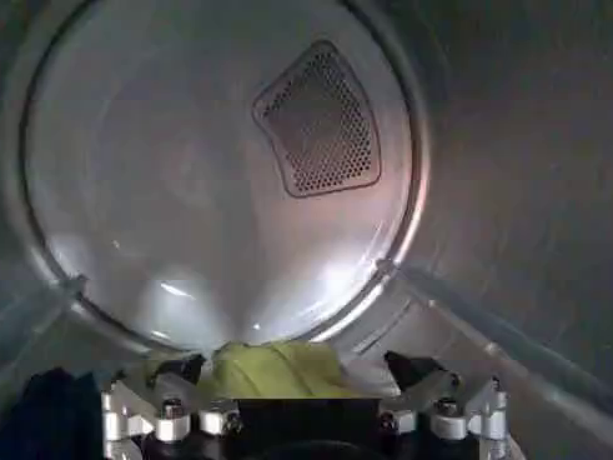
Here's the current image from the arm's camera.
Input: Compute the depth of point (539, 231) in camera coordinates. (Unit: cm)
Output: 45.8 cm
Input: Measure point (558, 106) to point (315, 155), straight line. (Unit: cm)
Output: 34.1 cm
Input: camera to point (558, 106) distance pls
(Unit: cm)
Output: 41.0 cm
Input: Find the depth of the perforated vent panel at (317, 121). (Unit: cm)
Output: 64.9 cm
